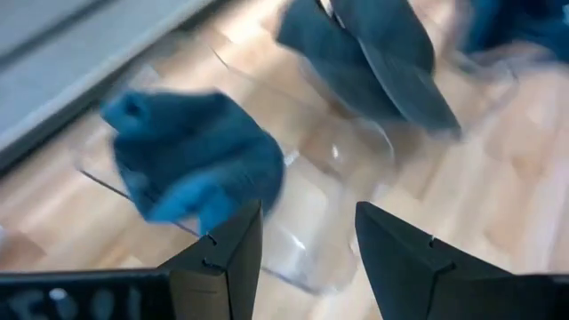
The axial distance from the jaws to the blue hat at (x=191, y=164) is 144 millimetres.
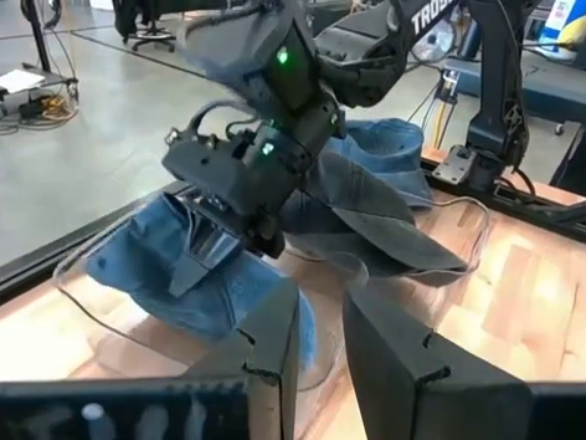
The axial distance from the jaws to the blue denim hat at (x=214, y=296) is 194 millimetres.
